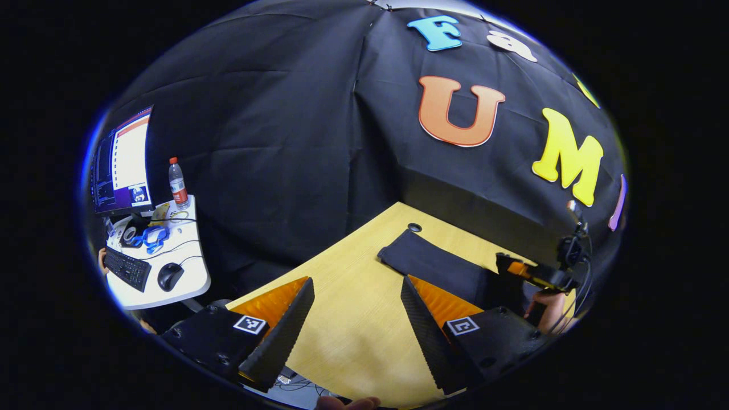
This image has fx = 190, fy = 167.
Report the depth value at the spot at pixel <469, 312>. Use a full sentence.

The range from the camera to the spot at pixel <469, 312> is 3.3 inches.

